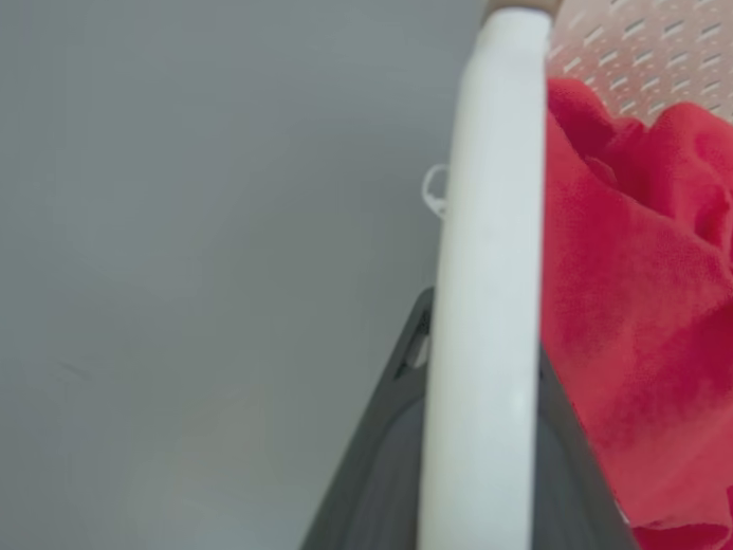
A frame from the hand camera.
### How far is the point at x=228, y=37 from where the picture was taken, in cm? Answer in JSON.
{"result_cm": 26.6}

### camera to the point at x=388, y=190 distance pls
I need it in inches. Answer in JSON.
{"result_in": 10.1}

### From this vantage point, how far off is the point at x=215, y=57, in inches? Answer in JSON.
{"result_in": 10.4}

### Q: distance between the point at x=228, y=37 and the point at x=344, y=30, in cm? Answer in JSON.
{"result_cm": 5.6}

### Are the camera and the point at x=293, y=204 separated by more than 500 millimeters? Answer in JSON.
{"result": false}

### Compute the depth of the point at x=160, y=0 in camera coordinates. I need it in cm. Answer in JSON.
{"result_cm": 26.8}

